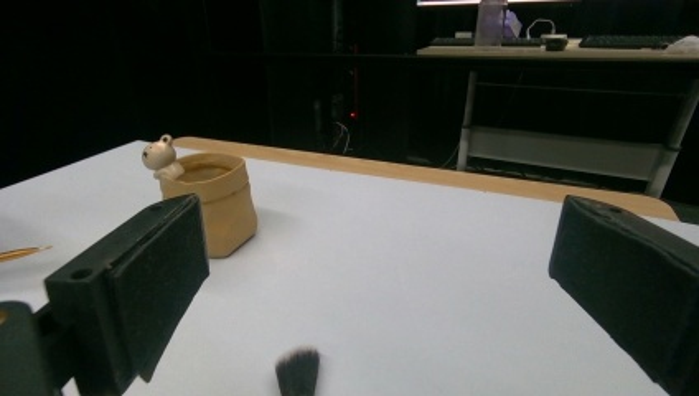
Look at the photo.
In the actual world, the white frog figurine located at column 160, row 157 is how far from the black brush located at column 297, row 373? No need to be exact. 21 centimeters
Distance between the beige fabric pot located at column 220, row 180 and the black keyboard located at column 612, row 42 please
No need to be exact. 133 centimeters
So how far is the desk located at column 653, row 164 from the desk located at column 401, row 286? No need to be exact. 156 centimeters
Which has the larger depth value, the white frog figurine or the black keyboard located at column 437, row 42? the black keyboard
